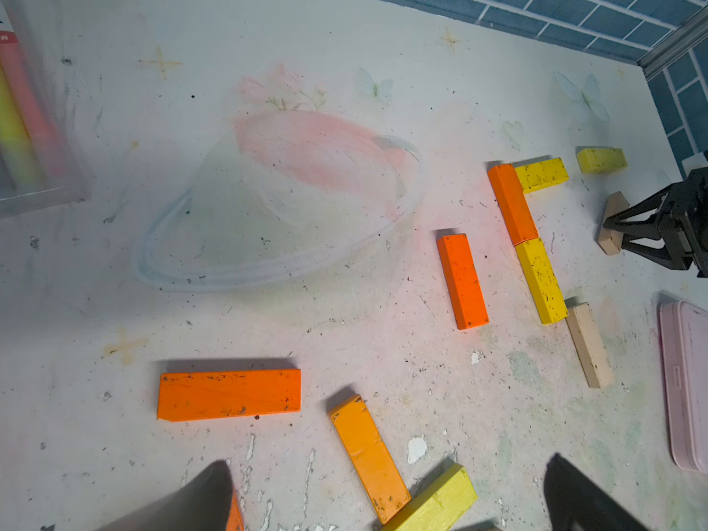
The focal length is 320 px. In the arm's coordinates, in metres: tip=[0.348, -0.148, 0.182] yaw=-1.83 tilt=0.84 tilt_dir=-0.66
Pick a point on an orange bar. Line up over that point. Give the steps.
Orange bar: at (351, 418)
Going straight down, the gripper lands at: (298, 412)
Error right in the image ≈ 0.037 m
Error up in the image ≈ -0.005 m
Image right, in the arm's axes = (cos(yaw), sin(yaw)) = (cos(-1.83), sin(-1.83)) = (-0.256, -0.967)
Image up, in the arm's axes = (-sin(yaw), cos(yaw)) = (0.967, -0.256)
Move = error right * image right + error up * image up = 0.037 * (-0.256, -0.967) + (-0.005) * (0.967, -0.256) = (-0.014, -0.034) m
Target = tip + move = (0.348, -0.148) + (-0.014, -0.034) = (0.334, -0.182) m
Length of the move = sqrt((-0.014)^2 + (-0.034)^2) = 0.037 m
Lined up before moving (within 0.02 m)? 0.037 >= 0.02, so no
